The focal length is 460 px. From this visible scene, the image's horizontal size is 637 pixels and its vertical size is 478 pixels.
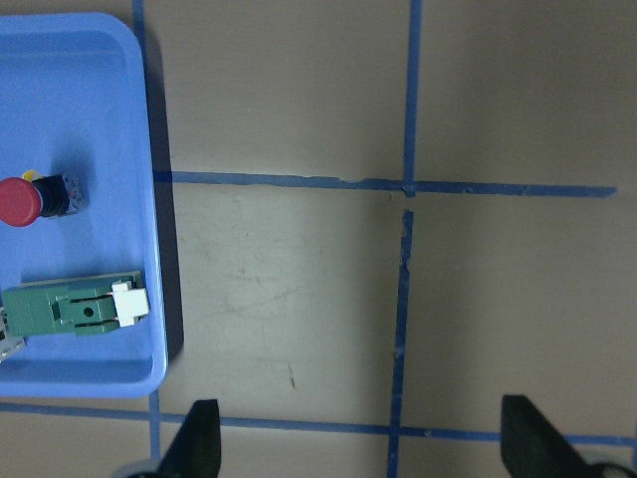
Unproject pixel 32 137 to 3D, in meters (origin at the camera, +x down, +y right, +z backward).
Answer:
(-0.093, -0.261, -0.416)

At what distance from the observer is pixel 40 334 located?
1.372 feet

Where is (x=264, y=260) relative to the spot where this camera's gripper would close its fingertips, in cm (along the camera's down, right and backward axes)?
(-3.9, -6.5, -27.0)

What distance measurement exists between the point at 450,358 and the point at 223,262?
23.5 cm

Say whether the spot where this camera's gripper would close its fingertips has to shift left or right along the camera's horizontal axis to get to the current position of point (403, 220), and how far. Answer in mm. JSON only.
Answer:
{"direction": "right", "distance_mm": 63}

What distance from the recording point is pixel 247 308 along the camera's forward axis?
1.440 ft

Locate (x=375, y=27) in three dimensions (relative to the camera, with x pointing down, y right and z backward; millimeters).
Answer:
(-180, 46, -390)

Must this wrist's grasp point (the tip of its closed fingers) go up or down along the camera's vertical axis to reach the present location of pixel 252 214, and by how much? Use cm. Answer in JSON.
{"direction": "up", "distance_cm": 8.2}

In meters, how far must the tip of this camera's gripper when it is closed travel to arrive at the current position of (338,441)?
0.333

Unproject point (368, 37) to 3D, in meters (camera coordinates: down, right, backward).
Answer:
(-0.173, 0.040, -0.392)

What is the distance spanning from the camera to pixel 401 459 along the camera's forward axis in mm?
463

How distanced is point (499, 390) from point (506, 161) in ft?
0.718

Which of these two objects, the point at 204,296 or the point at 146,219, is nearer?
the point at 146,219

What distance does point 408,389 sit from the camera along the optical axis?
1.475 feet

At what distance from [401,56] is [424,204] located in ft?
0.424

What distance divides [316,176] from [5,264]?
0.307 metres

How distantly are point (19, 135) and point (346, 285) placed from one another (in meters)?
0.327

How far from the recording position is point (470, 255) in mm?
424

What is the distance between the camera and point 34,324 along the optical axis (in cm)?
41.7

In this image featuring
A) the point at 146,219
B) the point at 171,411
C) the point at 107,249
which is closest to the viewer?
the point at 146,219

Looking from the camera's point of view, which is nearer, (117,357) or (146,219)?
(146,219)

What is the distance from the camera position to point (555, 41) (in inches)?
15.28

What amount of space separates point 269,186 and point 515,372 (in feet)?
0.962

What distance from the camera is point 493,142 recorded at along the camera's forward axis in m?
0.405

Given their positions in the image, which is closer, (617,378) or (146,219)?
(146,219)

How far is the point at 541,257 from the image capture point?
422 mm

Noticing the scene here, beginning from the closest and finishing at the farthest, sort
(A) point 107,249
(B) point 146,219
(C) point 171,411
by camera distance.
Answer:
(B) point 146,219 < (A) point 107,249 < (C) point 171,411
